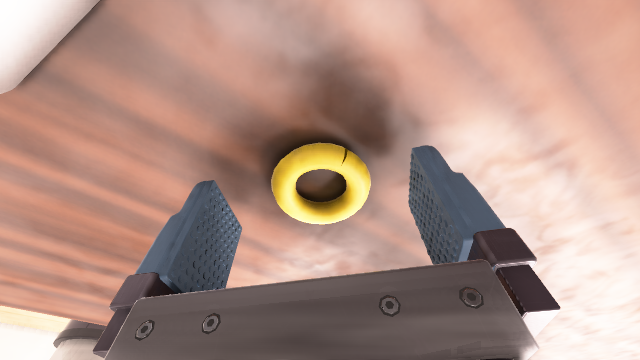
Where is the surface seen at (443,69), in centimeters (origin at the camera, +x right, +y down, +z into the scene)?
(5.6, -5.0, 11.3)

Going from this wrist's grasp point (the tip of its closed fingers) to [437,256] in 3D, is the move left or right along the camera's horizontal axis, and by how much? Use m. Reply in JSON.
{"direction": "right", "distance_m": 0.048}

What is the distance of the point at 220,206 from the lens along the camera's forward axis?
0.410 feet

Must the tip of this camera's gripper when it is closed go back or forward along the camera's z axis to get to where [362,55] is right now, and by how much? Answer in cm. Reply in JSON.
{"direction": "back", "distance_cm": 2.2}

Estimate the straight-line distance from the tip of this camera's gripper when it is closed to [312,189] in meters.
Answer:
0.026

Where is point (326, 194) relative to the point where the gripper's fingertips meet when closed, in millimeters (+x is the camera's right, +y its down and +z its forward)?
(6, 3, 29)

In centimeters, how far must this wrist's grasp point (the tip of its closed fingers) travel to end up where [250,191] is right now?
4.9

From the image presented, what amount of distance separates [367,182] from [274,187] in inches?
2.03

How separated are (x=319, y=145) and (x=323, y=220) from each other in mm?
50

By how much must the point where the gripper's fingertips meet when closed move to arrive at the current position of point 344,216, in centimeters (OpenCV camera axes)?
(1.7, 1.6, 2.3)

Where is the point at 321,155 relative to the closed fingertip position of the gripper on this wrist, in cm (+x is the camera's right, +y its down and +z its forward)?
(0.3, -1.9, -0.5)

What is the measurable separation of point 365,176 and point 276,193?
0.166 feet

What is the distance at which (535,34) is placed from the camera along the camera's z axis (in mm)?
105

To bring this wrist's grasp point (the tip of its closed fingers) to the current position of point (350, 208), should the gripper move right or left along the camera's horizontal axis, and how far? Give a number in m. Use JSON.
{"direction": "right", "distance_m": 0.020}

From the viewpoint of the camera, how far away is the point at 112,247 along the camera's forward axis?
191 mm

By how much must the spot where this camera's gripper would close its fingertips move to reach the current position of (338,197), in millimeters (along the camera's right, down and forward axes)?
(14, 4, 27)

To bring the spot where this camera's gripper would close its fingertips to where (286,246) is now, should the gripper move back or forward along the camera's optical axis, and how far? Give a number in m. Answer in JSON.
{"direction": "forward", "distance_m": 0.062}

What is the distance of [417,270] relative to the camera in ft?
0.204

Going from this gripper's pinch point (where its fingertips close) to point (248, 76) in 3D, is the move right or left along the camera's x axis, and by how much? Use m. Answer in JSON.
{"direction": "left", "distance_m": 0.031}

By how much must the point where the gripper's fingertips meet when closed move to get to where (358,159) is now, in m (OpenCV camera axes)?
(0.022, -0.017, 0.002)
